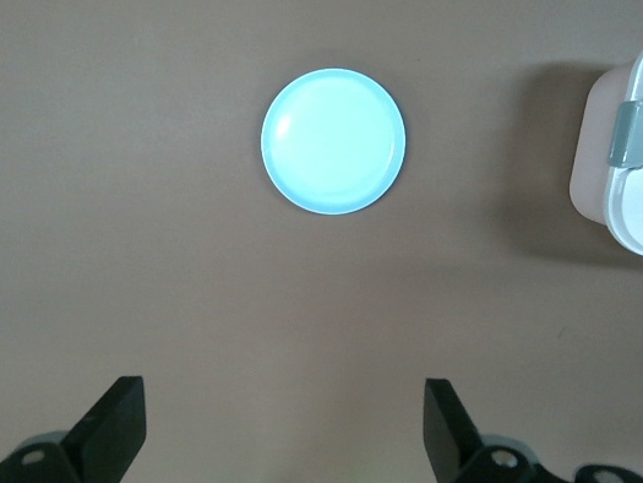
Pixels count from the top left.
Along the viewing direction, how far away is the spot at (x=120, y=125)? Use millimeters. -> 628 mm
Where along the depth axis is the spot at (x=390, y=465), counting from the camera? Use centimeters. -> 71.4 cm
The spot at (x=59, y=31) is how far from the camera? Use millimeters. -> 607 mm
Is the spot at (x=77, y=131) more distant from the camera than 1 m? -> no
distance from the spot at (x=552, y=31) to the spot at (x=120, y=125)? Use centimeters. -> 57.7 cm
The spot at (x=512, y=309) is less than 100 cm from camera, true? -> yes
